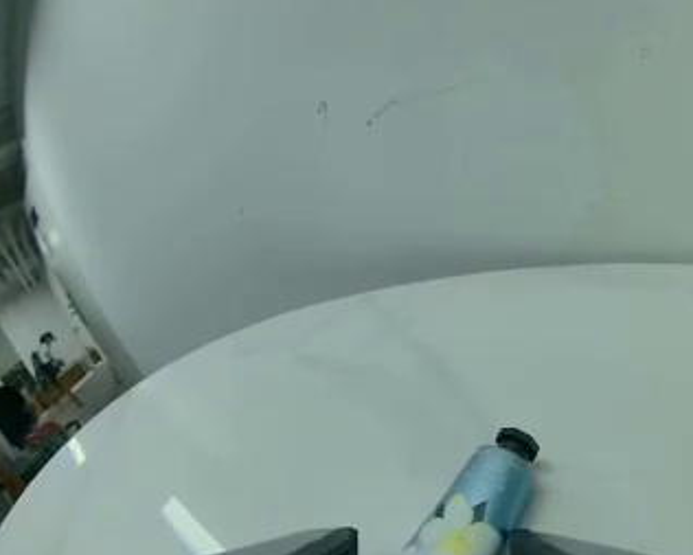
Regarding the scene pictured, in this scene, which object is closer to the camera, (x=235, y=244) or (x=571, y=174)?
(x=571, y=174)

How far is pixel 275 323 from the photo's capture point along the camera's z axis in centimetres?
44.1

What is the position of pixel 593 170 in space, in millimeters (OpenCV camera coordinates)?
(200, -105, 238)

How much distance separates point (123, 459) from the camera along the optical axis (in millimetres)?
264

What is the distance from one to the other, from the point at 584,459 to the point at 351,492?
10.8 centimetres

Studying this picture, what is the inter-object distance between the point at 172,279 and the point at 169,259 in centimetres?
8.2

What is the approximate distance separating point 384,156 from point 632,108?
246 mm

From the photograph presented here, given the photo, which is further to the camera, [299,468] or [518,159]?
[518,159]

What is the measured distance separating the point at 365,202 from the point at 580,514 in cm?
38.7

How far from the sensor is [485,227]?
326 mm

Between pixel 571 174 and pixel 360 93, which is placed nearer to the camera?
pixel 571 174

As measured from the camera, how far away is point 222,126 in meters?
0.541

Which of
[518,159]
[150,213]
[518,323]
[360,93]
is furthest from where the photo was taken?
[150,213]

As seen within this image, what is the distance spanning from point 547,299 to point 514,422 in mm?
136

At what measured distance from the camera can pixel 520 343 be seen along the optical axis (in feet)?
0.631

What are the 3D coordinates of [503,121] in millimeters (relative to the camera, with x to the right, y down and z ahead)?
(132, -148, 279)

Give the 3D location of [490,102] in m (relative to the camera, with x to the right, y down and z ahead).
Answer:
(0.120, -0.166, 0.280)

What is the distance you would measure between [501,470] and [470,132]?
11.92 inches

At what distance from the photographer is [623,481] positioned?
80 millimetres

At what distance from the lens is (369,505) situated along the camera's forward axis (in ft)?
0.408

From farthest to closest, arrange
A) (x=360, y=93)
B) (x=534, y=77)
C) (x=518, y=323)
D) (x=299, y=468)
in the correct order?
(x=360, y=93)
(x=534, y=77)
(x=518, y=323)
(x=299, y=468)

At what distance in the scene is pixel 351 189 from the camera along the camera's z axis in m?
0.425

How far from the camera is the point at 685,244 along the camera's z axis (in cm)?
19.7
